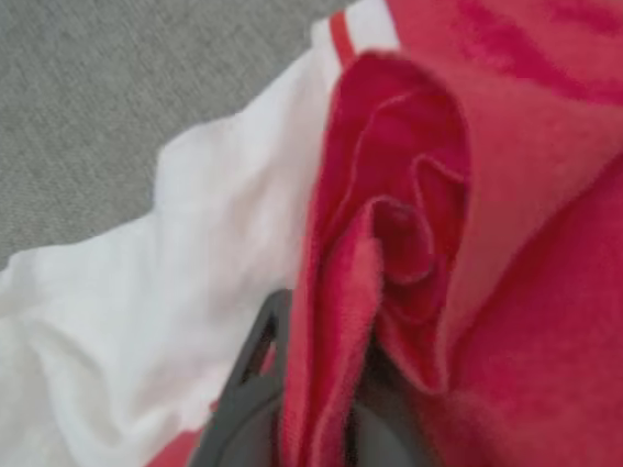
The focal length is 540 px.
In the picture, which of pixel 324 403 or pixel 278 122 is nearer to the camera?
pixel 324 403

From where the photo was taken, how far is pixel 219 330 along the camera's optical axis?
0.103 m

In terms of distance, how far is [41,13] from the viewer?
0.145 m

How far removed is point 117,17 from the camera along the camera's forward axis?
0.452 feet

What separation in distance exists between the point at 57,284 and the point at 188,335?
0.040 metres

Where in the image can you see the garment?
(591, 324)

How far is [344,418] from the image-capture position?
7.5cm

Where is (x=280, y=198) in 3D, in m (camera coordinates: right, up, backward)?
(-0.006, 0.006, -0.099)

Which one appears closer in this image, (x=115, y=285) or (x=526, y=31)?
(x=526, y=31)

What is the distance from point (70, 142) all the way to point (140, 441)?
7.6 centimetres

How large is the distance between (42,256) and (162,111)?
0.044 m

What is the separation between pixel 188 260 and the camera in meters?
0.100

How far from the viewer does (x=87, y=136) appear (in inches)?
5.31

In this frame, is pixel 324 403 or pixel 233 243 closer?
pixel 324 403

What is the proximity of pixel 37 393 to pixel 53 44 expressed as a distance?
89 millimetres

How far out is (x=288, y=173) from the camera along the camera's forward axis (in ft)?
0.327

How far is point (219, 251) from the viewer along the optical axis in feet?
0.326

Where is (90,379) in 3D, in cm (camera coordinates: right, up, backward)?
(-4.7, -3.1, -11.3)
